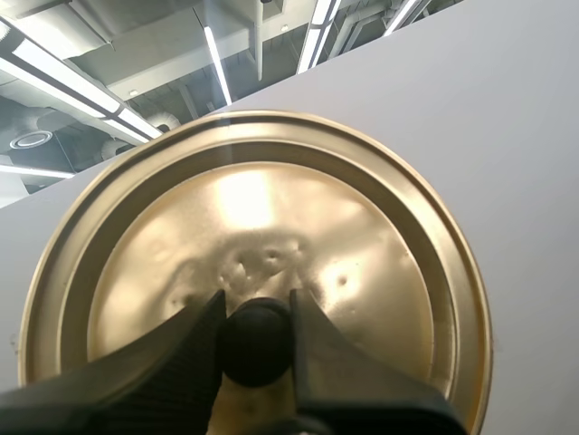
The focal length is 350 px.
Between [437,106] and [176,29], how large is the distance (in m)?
1.98

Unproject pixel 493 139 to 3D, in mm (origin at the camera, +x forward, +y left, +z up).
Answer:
(413, -234, 92)

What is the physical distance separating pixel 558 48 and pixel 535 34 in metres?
0.03

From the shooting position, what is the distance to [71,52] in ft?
5.72

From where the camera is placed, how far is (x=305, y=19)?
7.786 feet

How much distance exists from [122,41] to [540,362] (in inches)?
85.70

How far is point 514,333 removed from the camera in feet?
1.36

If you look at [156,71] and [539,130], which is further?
[156,71]

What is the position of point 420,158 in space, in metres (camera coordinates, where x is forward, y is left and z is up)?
(0.408, -0.144, 0.068)

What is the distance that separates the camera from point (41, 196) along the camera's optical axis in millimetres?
389

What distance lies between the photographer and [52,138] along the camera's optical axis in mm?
2115

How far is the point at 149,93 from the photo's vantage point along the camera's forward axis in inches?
97.56

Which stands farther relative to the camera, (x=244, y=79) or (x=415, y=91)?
(x=244, y=79)

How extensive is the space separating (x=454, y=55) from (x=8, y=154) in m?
2.42

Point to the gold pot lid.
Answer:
[380,262]

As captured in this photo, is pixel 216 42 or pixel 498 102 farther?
pixel 216 42

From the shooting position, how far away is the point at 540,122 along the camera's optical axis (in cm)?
41.7

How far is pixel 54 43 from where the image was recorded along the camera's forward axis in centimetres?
163.7
